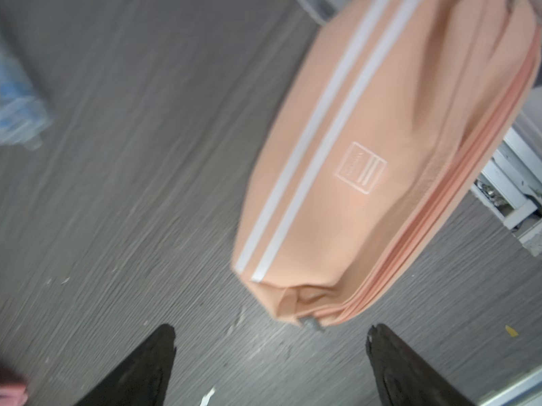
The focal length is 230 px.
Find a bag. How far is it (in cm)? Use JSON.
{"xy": [415, 78], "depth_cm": 13.2}
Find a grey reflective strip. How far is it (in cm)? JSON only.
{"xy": [379, 48], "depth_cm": 12.5}
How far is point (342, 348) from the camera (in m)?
0.19
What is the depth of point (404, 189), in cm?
14.1
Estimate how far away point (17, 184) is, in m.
0.19
